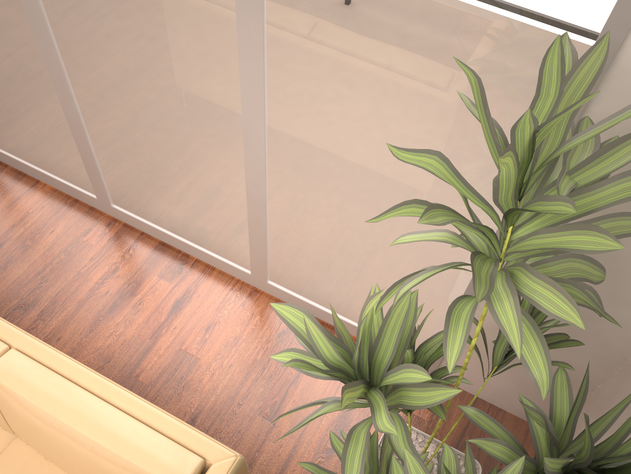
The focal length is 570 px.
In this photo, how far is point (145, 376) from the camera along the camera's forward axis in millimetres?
2732

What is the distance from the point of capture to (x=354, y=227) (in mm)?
2316

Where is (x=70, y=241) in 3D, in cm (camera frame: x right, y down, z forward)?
(-139, 3, 321)

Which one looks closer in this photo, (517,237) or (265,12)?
(517,237)

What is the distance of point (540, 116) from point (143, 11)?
152 centimetres

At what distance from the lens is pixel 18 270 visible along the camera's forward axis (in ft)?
10.1

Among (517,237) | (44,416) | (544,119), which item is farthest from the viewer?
(44,416)

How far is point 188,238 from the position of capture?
3.07 m

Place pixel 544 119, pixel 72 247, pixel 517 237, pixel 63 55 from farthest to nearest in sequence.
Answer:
pixel 72 247 > pixel 63 55 > pixel 517 237 > pixel 544 119

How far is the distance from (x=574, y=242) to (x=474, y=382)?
1.79 metres

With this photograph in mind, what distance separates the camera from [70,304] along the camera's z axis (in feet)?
9.71

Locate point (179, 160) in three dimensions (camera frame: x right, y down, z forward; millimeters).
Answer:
(-610, -342, 2593)

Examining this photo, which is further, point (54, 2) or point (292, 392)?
point (292, 392)

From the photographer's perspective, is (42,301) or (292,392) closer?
(292,392)

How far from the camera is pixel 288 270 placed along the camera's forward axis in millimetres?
2801

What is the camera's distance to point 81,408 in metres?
1.78

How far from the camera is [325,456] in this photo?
2.54m

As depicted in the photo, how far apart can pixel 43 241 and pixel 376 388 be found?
8.17ft

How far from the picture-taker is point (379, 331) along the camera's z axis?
1.41 metres

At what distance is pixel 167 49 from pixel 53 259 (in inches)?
61.4

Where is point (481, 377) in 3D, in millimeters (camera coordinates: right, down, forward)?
(788, 664, 2638)

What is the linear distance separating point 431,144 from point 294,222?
83cm

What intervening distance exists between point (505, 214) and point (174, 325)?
2126 millimetres
